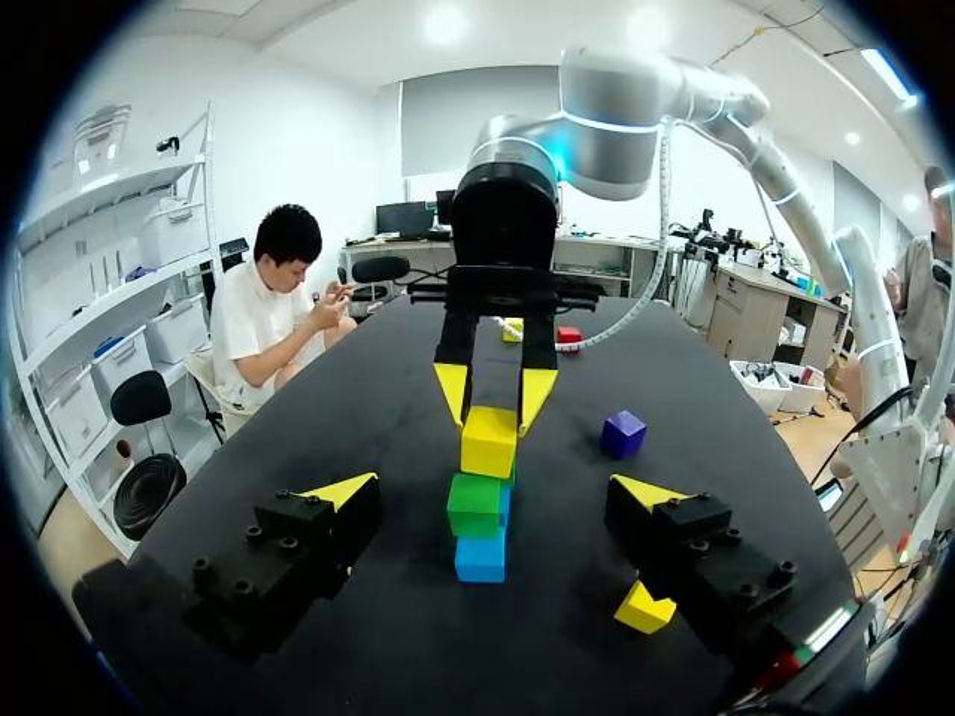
Question: After rotating the frame by 180°, which direction from the green cube at (475, 492), left or right, would you look to find the purple cube at (624, 433)?
Answer: Left.

Question: Applying a synthetic depth-of-field filter focused right near the lens, which would lose more detail, the red cube at (572, 331) or the yellow cube at (488, 439)?
Answer: The red cube.

Question: Which of the image's two halves, left or right, should you print if you want the purple cube at (624, 433) out of the print?
Answer: Left.

